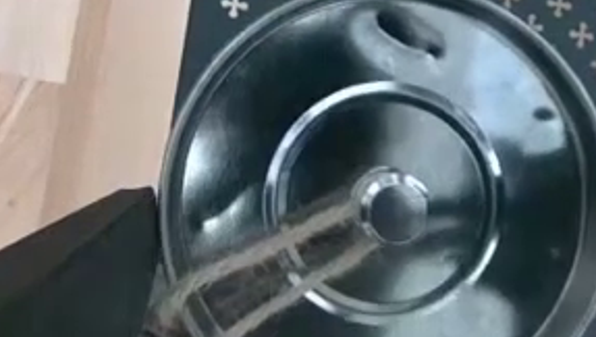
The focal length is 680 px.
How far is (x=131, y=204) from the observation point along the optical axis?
0.306 ft

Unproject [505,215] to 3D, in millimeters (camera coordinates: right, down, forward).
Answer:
(35, 8, 112)

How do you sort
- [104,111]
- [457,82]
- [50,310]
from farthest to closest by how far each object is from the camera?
[104,111] → [457,82] → [50,310]

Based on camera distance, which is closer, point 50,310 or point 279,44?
point 50,310

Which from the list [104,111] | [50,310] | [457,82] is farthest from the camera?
[104,111]

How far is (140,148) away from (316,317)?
0.778 ft

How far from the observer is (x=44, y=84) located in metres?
0.33

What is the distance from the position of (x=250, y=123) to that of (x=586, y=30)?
133 mm

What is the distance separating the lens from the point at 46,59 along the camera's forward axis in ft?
1.08

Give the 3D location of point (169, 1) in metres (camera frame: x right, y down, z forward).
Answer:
(-0.063, -0.082, 0.328)

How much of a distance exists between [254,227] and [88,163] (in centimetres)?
24.2

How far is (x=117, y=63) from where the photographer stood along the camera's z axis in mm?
330

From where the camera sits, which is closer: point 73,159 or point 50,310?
point 50,310

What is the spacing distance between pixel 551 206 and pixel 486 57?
0.089 feet

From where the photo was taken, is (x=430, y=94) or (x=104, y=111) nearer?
(x=430, y=94)

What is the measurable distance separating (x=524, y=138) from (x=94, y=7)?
267 millimetres

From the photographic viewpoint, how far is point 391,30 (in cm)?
11.1

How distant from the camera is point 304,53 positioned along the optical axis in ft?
0.36

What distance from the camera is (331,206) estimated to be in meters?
0.11

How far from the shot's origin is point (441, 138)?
11.1cm

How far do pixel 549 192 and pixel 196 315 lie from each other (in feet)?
0.20

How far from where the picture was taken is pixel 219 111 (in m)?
0.11

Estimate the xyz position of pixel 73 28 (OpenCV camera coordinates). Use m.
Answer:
(-0.109, -0.069, 0.329)
